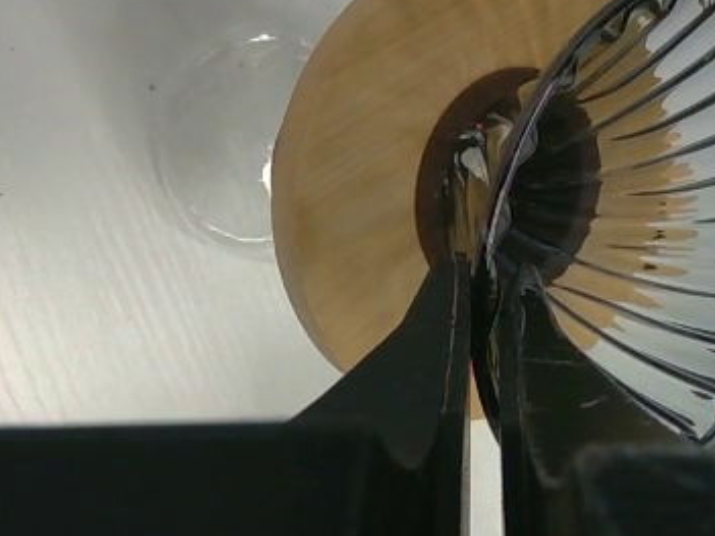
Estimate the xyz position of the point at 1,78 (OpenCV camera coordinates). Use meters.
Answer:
(-0.109, -0.059, 0.260)

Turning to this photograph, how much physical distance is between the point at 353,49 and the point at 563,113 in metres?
0.051

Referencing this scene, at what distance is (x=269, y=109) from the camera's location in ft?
1.009

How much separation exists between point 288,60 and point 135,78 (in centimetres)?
5.7

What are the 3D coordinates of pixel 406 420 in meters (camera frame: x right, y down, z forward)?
(0.005, 0.015, 0.080)

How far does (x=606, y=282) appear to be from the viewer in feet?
0.652

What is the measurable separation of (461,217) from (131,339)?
158mm

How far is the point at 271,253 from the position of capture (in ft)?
1.063

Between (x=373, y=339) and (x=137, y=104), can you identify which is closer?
(x=373, y=339)

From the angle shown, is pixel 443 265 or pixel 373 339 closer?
pixel 443 265

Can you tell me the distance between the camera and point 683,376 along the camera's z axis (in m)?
0.191

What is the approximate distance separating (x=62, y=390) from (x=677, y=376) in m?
0.208

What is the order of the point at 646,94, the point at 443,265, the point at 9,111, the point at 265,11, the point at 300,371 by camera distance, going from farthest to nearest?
the point at 300,371, the point at 265,11, the point at 9,111, the point at 646,94, the point at 443,265

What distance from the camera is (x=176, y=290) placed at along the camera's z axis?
0.308 m

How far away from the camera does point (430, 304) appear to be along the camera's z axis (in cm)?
12.0

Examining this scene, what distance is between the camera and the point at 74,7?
264 millimetres

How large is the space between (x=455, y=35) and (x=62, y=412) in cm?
19.9

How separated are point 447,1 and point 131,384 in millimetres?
194

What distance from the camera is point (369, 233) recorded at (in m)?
0.185

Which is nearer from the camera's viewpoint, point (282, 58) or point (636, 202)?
point (636, 202)

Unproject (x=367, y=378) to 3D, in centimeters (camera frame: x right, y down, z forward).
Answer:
(0.1, 1.2, 9.3)

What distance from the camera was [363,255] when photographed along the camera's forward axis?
0.608 ft

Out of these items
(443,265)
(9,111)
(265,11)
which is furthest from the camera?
(265,11)
